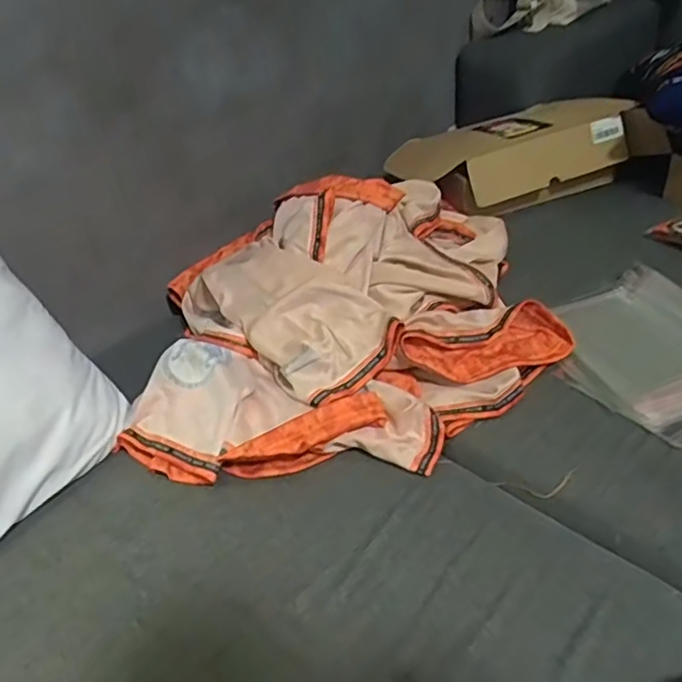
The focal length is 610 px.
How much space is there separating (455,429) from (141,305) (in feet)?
1.390

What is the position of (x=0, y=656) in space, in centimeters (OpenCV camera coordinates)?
(-25.7, 23.9, 46.2)

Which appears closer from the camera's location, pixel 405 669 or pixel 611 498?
pixel 405 669

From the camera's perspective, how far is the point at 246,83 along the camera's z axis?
0.844 metres

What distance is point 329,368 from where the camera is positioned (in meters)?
0.624

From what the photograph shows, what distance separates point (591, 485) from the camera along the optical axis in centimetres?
53.8

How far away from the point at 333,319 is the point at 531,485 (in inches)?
10.21

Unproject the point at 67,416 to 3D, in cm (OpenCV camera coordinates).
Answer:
(-25.9, 7.1, 57.9)

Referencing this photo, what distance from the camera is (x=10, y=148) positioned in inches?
25.73

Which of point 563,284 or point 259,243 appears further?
point 563,284

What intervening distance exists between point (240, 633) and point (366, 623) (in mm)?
95

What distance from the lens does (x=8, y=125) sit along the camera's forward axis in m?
0.647

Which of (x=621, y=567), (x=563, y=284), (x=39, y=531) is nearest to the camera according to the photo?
(x=621, y=567)

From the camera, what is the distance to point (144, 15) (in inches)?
29.62

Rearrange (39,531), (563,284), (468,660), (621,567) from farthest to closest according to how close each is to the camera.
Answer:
(563,284)
(39,531)
(621,567)
(468,660)

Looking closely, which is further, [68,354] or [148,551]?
[68,354]

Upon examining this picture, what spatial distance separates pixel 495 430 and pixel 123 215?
1.694 ft

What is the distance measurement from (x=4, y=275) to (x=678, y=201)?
35.25 inches

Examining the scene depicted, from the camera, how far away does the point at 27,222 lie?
0.675 m

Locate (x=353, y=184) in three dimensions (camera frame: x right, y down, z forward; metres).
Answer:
(0.016, -0.195, 0.764)

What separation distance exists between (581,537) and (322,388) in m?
0.265

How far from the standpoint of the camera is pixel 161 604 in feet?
1.591

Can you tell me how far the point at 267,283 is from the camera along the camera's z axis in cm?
69.3
